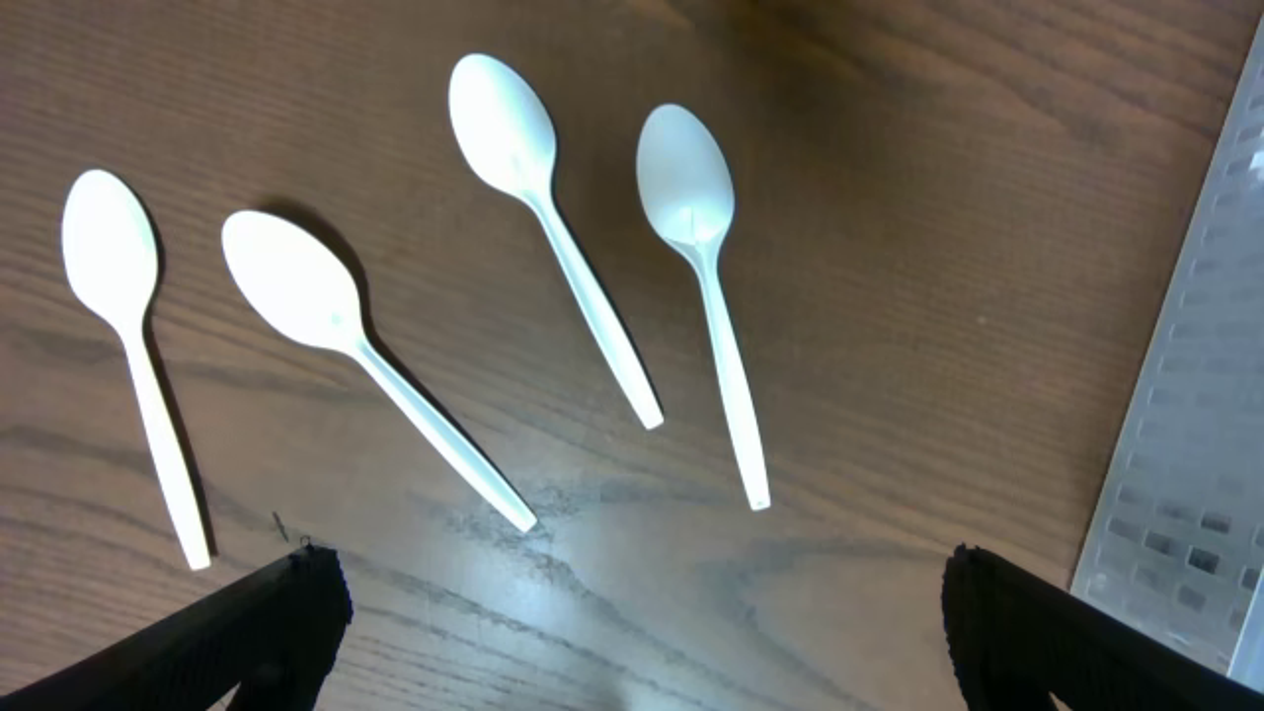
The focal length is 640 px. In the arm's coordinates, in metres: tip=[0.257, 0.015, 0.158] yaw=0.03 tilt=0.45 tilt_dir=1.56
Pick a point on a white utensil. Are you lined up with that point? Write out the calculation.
White utensil: pixel (502, 125)
Where the gripper would land: (624, 436)
Gap right in the picture ≈ -0.050 m
Gap up in the picture ≈ 0.125 m
Picture right, in the arm's axes = (cos(yaw), sin(yaw)) = (cos(0.03), sin(0.03)) = (1.000, 0.030)
Picture up, in the arm's axes = (-sin(yaw), cos(yaw)) = (-0.030, 1.000)
Move = gap right * picture right + gap up * picture up = -0.050 * (1.000, 0.030) + 0.125 * (-0.030, 1.000) = (-0.054, 0.123) m
Goal = tip + move = (0.257, 0.015) + (-0.054, 0.123) = (0.203, 0.138) m
Length of the move = sqrt((-0.054)^2 + 0.123^2) = 0.134 m
Lined up (within 0.02 m)? 0.134 >= 0.02, so no
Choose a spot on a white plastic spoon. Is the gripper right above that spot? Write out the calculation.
White plastic spoon: pixel (297, 283)
Where the gripper would land: (624, 436)
Gap right in the picture ≈ -0.132 m
Gap up in the picture ≈ 0.060 m
Picture right, in the arm's axes = (cos(yaw), sin(yaw)) = (cos(0.03), sin(0.03)) = (1.000, 0.030)
Picture up, in the arm's axes = (-sin(yaw), cos(yaw)) = (-0.030, 1.000)
Move = gap right * picture right + gap up * picture up = -0.132 * (1.000, 0.030) + 0.060 * (-0.030, 1.000) = (-0.134, 0.056) m
Goal = tip + move = (0.257, 0.015) + (-0.134, 0.056) = (0.123, 0.071) m
Length of the move = sqrt((-0.134)^2 + 0.056^2) = 0.145 m
Lined up (within 0.02 m)? 0.145 >= 0.02, so no
